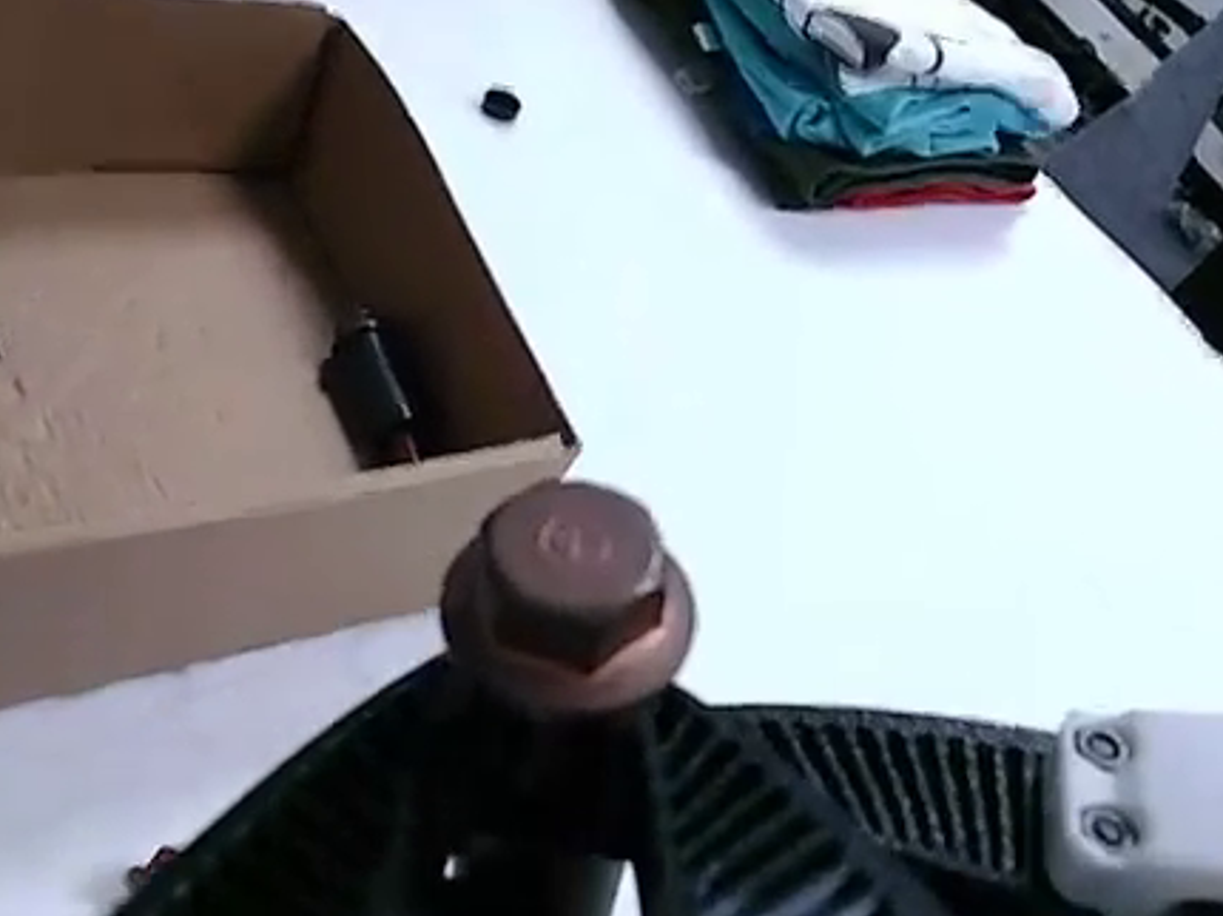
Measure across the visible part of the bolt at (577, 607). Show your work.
Actual size: about 2.2 cm
Endpoints: (478, 531), (672, 680)
Size in the image = sqrt((672 - 478)^2 + (680 - 531)^2) = 245 px
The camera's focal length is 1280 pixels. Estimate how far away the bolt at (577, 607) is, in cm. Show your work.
Distance from the camera = focal length * actual size / size in the image = 1280 * 2.2 / 245 = 11.5 cm
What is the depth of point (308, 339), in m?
0.400
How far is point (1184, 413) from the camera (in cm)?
57.0
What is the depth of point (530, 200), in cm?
49.3
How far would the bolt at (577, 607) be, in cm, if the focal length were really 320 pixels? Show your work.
Distance from the camera = focal length * actual size / size in the image = 320 * 2.2 / 245 = 2.9 cm
